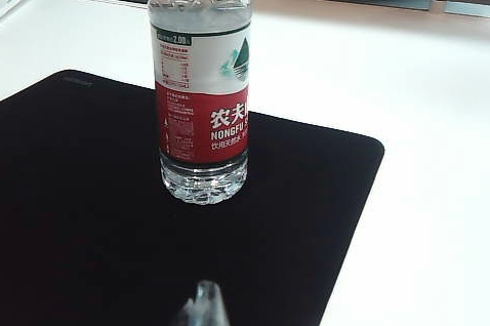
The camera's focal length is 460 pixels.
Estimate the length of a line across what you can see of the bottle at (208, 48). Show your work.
Real size ≈ 5.8 cm
Edges: (153, 48), (248, 48)
Size in the image = 248 − 153 = 95 px
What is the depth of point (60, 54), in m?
0.572
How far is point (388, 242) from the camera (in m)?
0.304
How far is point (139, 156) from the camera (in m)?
0.382
